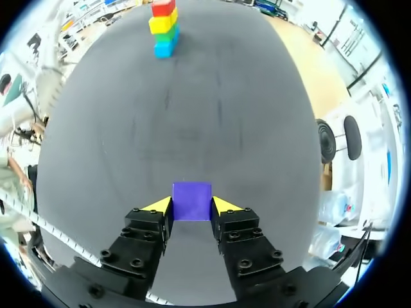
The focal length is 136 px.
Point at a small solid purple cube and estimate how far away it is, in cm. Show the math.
Position in the image: (191, 198)
Edge pixels: (172, 201), (210, 201)
Apparent span = 210 - 172 = 38 px
Actual span: about 2.8 cm
Depth = focal length * actual span / apparent span = 136 * 2.8 / 38 = 10.0 cm
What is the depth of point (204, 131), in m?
0.193
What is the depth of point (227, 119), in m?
0.198
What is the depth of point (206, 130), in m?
0.194
